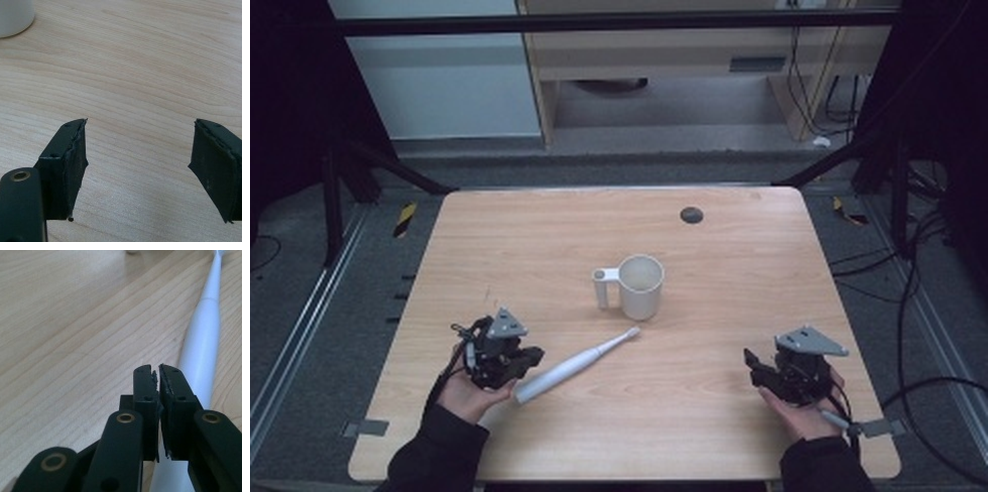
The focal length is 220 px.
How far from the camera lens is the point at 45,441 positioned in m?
0.144

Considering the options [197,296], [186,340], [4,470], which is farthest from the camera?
[197,296]

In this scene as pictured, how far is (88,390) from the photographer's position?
156mm

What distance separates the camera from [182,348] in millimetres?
166

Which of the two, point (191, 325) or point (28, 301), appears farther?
point (28, 301)

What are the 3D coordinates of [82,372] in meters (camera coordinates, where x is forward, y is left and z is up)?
(0.162, 0.028, -0.001)

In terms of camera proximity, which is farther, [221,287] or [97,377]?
[221,287]

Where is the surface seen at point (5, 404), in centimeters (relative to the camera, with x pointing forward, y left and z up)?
(15.4, 8.0, -2.3)

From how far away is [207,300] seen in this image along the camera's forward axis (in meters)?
0.170

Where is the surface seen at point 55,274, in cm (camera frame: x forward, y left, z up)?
(19.8, 5.9, 8.7)

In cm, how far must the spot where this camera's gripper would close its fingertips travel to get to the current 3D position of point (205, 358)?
5.6

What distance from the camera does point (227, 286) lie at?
188mm

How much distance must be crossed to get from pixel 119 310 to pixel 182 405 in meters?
0.125

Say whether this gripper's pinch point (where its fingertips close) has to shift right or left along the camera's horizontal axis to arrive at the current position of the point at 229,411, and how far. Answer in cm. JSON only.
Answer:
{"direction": "right", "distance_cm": 5.9}

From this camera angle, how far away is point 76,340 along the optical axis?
17.2 cm

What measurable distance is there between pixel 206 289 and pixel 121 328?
0.253 feet

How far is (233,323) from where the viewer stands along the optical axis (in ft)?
0.571

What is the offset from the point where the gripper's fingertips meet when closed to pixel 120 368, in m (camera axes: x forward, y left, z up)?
(0.050, 0.017, 0.008)

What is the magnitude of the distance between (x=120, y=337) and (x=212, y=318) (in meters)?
0.071

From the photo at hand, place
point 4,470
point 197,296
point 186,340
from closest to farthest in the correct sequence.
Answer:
point 4,470 < point 186,340 < point 197,296

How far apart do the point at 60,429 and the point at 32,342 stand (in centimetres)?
7.2

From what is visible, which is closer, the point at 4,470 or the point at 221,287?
the point at 4,470

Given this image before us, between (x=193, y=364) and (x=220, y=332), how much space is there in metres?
0.041

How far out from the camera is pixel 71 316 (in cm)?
18.1

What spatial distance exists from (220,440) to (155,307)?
14.3 cm

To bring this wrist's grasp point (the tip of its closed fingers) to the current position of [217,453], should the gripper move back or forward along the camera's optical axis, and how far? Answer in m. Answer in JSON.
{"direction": "back", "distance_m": 0.057}

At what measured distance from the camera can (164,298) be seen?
0.185m
